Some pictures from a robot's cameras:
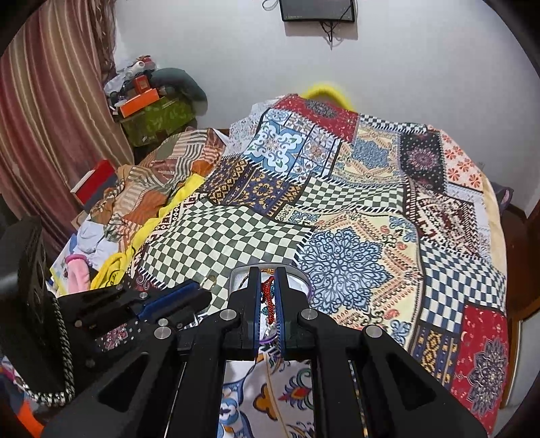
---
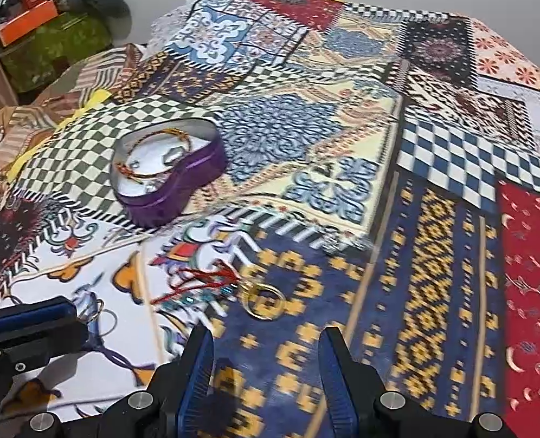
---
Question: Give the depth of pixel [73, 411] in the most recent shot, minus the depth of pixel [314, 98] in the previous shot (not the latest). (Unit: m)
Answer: -0.97 m

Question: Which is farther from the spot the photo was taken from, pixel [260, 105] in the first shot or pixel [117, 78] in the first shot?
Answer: pixel [117, 78] in the first shot

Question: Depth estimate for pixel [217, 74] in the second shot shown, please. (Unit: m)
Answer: 0.47 m

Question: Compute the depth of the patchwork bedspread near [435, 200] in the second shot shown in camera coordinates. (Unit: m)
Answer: 0.21 m

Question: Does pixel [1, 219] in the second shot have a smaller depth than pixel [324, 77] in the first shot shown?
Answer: yep

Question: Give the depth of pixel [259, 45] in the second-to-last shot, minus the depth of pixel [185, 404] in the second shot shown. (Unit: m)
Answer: 0.86 m

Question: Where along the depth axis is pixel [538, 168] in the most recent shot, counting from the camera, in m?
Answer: 0.23 m

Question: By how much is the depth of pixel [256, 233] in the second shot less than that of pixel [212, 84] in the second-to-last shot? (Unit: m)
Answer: 1.07 m

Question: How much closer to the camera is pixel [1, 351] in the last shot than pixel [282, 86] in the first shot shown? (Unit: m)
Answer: 1.02 m

